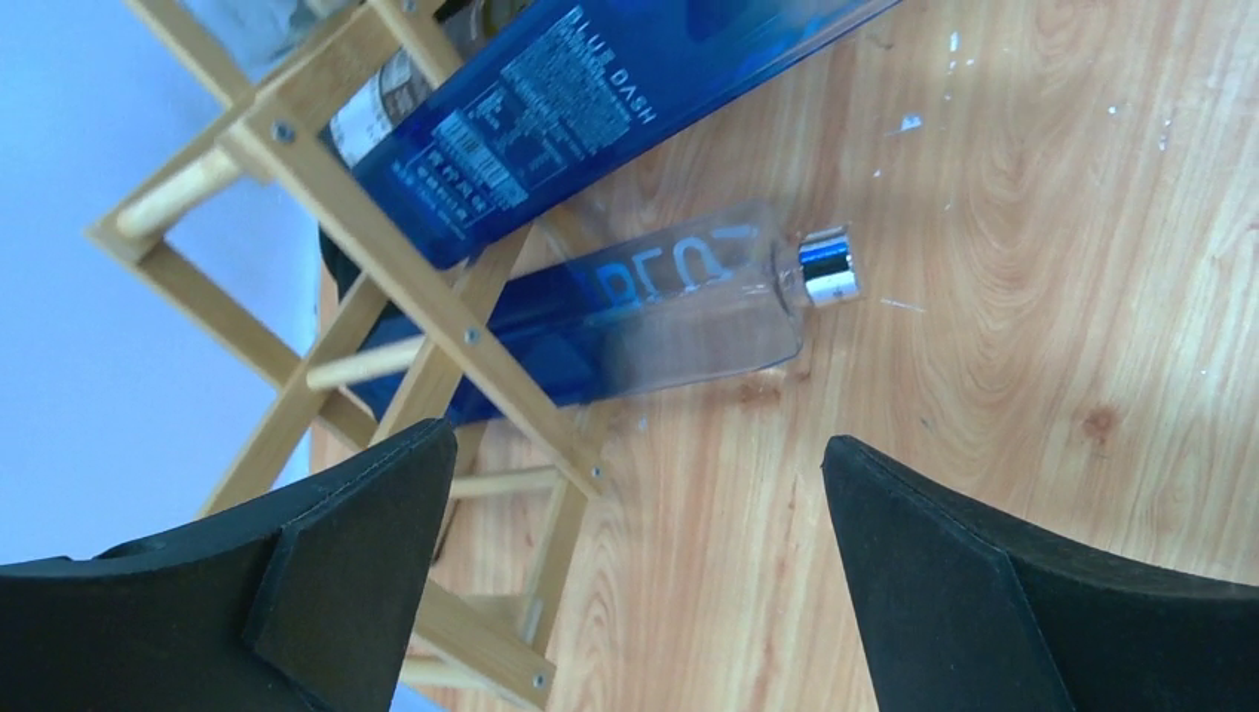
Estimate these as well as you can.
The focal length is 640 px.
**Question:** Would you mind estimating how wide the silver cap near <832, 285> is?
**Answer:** 2.0 cm.

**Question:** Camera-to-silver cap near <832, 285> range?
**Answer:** 27.1 cm.

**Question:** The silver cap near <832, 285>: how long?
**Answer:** 3.0 cm.

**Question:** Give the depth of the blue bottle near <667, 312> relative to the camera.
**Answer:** 31.0 cm.

